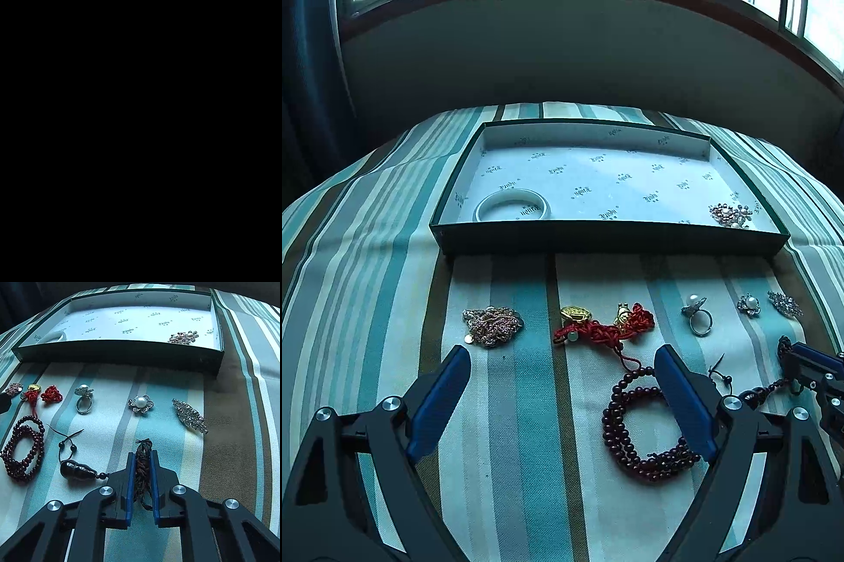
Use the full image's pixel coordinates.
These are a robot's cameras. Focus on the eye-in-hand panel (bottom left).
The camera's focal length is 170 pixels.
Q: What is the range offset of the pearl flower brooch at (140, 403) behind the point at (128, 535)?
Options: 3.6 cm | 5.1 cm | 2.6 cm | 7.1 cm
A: 5.1 cm
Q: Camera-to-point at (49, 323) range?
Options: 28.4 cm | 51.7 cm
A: 28.4 cm
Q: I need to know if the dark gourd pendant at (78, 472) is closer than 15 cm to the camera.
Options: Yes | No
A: Yes
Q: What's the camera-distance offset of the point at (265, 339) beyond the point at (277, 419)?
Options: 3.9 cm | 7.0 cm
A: 7.0 cm
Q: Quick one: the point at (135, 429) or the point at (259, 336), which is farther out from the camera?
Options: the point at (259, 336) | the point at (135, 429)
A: the point at (259, 336)
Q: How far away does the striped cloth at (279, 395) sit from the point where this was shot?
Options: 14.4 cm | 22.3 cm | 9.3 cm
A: 14.4 cm
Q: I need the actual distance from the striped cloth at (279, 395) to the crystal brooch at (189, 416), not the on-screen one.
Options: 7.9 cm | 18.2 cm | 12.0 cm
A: 12.0 cm
